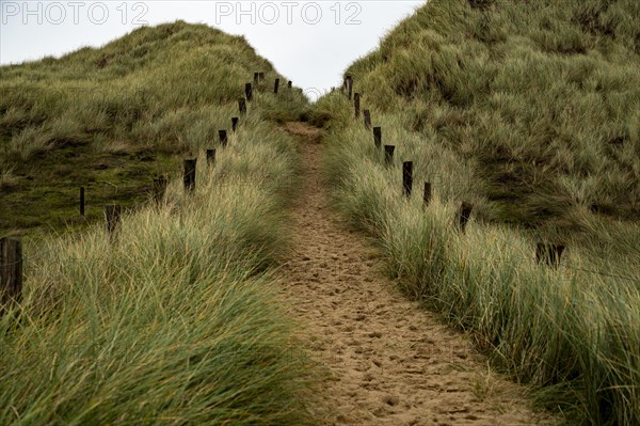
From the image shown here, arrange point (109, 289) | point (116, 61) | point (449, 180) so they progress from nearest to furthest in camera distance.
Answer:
point (109, 289), point (449, 180), point (116, 61)

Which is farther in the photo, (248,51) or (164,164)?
(248,51)

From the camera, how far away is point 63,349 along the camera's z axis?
2.74 meters

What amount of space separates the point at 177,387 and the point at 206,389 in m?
0.13

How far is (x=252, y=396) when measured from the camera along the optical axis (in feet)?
10.0

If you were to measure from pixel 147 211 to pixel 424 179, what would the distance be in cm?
496

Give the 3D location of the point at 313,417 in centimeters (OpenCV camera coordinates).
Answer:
(-4, 114, 331)

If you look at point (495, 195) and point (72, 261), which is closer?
point (72, 261)

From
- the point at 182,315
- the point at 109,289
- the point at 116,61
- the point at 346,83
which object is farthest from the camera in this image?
the point at 116,61

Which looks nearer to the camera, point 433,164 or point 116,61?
point 433,164

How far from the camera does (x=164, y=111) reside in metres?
16.7

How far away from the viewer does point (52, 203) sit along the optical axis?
10727 mm

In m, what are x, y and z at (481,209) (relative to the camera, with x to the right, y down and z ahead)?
(2.64, -0.05, 9.68)

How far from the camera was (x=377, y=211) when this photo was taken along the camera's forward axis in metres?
8.09

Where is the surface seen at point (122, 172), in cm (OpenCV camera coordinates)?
(-418, -86, 1249)

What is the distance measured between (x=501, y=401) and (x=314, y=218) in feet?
20.2

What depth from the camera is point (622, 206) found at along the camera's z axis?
1067 centimetres

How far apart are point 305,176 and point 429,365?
869cm

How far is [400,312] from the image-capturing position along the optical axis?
552cm

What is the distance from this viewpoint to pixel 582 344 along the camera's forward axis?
3.36 meters

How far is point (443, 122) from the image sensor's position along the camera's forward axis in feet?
48.7

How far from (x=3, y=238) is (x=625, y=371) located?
358 centimetres

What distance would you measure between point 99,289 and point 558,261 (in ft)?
11.7
